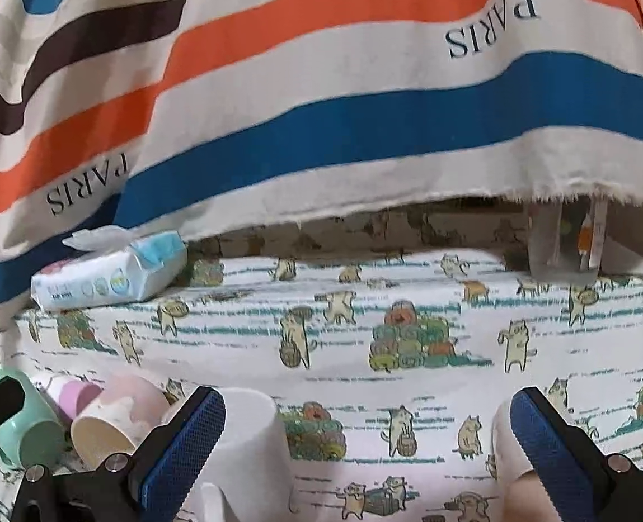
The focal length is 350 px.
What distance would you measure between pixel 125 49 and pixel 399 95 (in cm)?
35.5

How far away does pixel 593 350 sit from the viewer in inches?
9.81

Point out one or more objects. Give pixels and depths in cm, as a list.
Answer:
- white ceramic mug [252, 477]: 15.6 cm
- cat-print cloth [425, 315]: 27.5 cm

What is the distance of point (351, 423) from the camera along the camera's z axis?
29.9 centimetres

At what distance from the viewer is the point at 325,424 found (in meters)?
0.303

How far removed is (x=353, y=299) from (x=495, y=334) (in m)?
0.128

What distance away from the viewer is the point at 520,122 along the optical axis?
0.225 meters

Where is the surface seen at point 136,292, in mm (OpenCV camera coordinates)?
(-193, 28, 320)

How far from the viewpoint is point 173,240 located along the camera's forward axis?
39.9 cm

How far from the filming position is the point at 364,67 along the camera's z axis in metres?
0.283

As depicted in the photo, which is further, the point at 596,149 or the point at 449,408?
the point at 449,408

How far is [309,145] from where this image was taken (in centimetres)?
30.9

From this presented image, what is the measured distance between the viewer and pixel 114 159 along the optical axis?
0.378 metres

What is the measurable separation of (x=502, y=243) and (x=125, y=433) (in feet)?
1.473

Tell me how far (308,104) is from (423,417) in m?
0.312

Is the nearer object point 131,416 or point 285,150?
point 131,416

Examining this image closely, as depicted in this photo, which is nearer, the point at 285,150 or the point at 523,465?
the point at 523,465

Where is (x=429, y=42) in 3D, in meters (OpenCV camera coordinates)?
(0.098, -0.221, 0.280)
